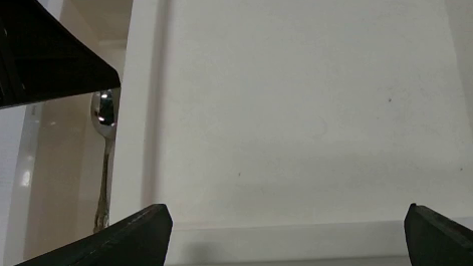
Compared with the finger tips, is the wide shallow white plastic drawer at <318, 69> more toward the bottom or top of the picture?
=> top
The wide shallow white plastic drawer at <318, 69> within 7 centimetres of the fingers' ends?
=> no
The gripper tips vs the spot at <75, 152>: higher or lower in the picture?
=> lower
